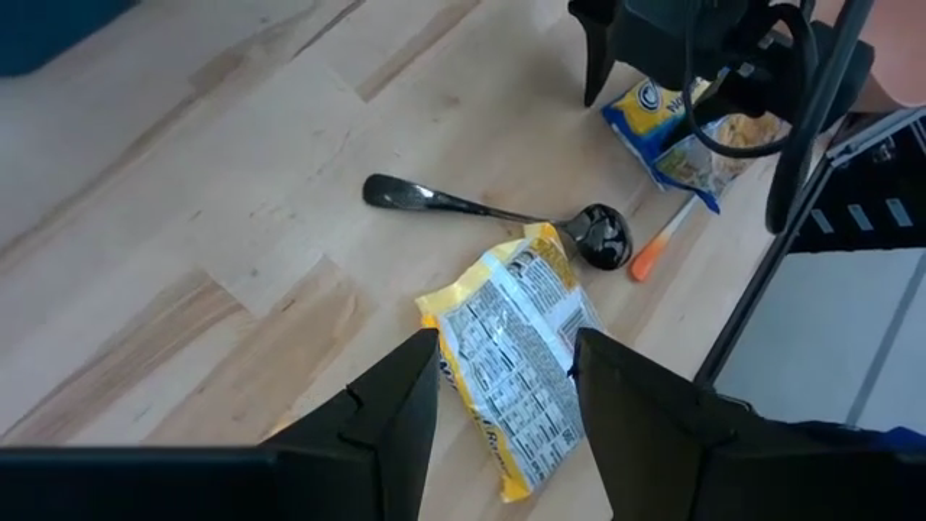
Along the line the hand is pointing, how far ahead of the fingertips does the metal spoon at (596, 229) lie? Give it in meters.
0.216 meters
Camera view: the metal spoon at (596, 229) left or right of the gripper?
right
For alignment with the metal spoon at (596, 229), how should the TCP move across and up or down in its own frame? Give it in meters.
0.078 meters to the right, then 0.032 meters down
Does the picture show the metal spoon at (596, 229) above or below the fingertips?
above
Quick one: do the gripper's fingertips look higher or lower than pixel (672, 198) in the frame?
lower
